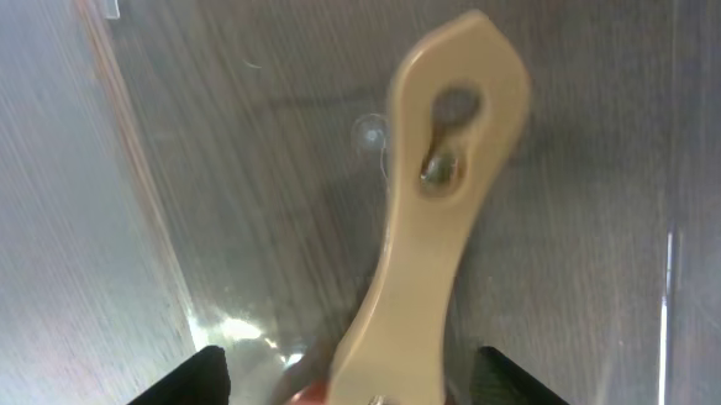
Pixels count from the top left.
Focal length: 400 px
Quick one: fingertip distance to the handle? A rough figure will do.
approximately 3 cm

